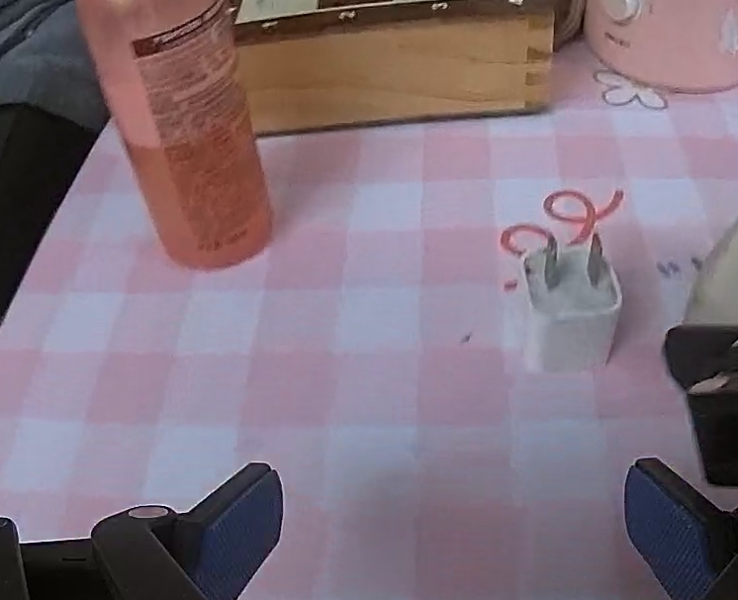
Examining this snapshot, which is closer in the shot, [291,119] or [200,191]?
[200,191]

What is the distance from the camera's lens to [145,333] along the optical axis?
9.46 inches

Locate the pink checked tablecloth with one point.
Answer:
[356,406]

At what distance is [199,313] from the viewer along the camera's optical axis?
24.3 centimetres

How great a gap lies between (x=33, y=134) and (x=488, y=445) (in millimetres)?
239

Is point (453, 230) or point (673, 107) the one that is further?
point (673, 107)

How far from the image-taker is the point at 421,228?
258 millimetres

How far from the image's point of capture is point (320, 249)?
0.257 meters

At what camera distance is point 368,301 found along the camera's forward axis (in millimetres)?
239

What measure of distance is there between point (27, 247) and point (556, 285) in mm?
219

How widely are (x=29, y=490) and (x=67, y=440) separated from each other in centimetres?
2.1

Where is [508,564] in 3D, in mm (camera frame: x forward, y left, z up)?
(178, -35, -68)

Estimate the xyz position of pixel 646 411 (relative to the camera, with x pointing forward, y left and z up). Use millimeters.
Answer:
(202, -80, -33)

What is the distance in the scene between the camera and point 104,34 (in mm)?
186

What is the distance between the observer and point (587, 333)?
7.84 inches

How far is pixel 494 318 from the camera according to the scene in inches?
9.04

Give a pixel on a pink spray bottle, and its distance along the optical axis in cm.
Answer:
(173, 79), 19.7 cm

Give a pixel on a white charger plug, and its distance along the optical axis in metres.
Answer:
[571, 312], 0.195 metres

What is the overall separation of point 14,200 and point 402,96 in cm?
17.0

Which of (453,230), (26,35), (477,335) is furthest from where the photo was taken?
(26,35)

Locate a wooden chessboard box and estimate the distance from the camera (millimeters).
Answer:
[396, 10], 269 millimeters
